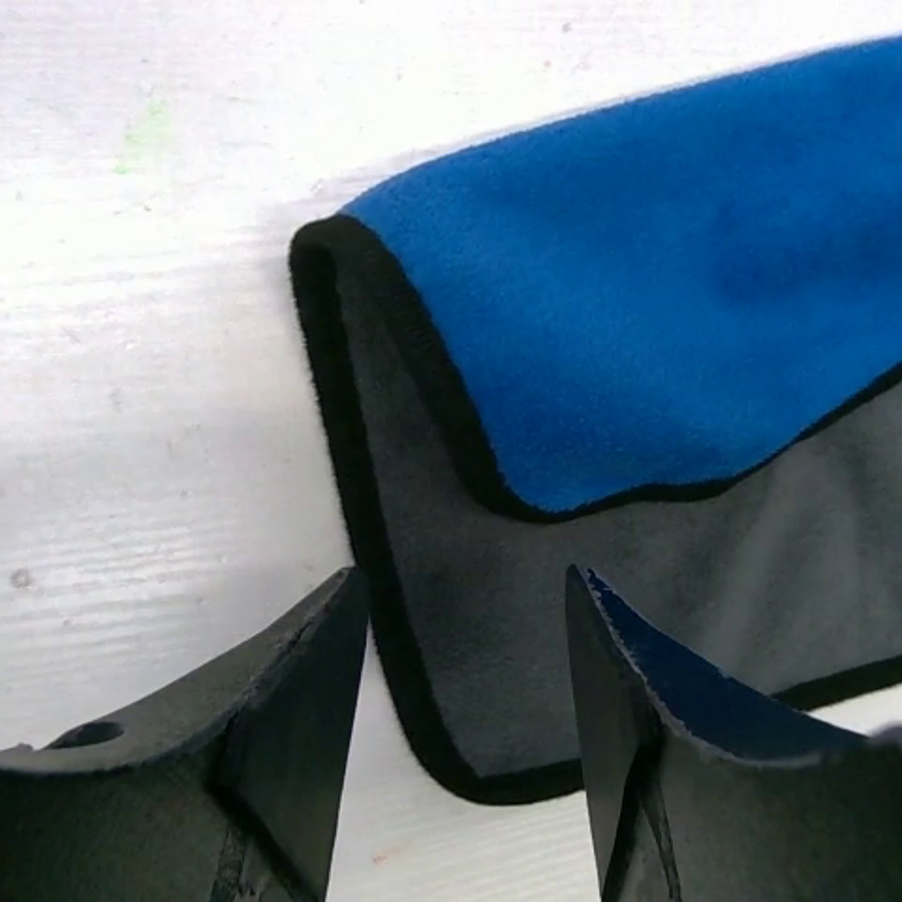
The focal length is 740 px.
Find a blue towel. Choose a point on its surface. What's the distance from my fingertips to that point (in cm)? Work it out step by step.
Where the fingertips would meet: at (467, 578), depth: about 14.8 cm
Blue towel: at (660, 280), depth: about 17.8 cm
Forward = object depth - fingertip depth = 17.8 - 14.8 = 3.0 cm
Right of the fingertips: about 4.5 cm
Down from the fingertips: about -6.7 cm
Total distance = sqrt(forward^2 + right^2 + down^2) = sqrt(3.0^2 + 4.5^2 + (-6.7)^2) = 8.6 cm
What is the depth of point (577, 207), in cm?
16.9
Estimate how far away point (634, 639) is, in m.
0.102
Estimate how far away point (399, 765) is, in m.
0.196
